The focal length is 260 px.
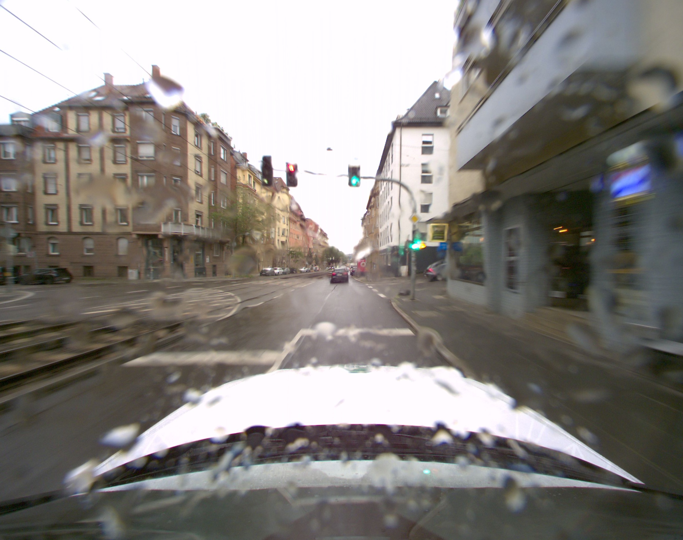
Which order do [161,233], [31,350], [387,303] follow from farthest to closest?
[161,233]
[387,303]
[31,350]

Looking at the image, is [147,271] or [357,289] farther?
[147,271]

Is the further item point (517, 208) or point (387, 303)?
point (387, 303)

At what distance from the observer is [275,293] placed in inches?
577

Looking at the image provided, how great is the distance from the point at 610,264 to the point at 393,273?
23212 millimetres

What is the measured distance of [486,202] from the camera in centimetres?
746

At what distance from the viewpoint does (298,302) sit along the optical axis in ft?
35.8

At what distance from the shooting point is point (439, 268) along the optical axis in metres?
20.0

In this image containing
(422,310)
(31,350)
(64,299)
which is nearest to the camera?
(31,350)

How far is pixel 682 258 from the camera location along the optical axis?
336cm

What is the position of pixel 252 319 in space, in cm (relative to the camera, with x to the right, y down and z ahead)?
(-280, 151, 764)

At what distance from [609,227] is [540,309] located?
102 inches

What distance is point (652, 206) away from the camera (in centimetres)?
336

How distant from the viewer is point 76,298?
516 inches

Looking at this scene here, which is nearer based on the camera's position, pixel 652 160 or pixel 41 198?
pixel 652 160

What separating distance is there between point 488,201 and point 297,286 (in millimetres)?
15075

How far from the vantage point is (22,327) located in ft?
23.2

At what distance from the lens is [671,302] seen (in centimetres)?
340

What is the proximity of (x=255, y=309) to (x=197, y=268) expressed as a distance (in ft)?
84.2

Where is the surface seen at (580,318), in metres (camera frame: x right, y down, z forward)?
(4.76, 1.00, 5.19)

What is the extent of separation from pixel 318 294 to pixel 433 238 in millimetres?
6836

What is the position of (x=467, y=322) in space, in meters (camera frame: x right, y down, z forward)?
(3.13, 1.36, 6.59)

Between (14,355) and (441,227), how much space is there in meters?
12.8
